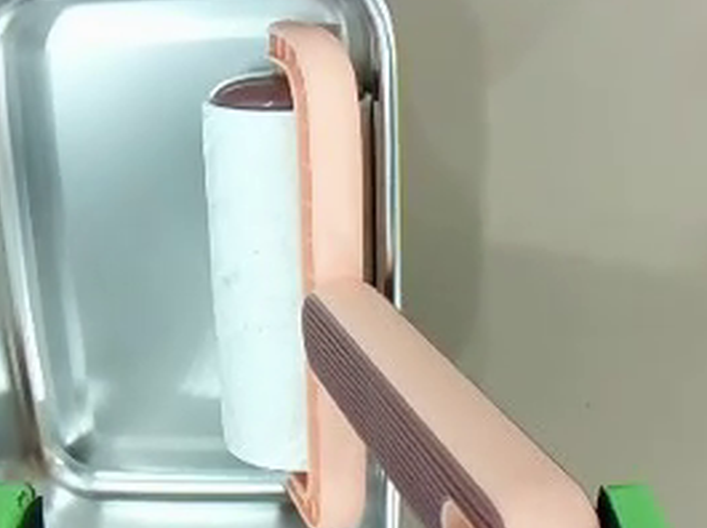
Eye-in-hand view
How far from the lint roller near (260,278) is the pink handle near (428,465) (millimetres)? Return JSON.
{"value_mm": 89}
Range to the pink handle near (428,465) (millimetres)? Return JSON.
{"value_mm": 171}
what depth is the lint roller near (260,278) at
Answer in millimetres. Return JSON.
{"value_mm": 244}
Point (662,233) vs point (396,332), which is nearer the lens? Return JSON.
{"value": "point (396,332)"}
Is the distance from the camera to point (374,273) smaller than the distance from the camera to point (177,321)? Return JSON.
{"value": true}
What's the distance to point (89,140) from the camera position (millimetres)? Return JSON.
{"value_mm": 280}
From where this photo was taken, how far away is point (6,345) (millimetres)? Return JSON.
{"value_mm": 289}
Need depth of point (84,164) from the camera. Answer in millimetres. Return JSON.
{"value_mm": 283}
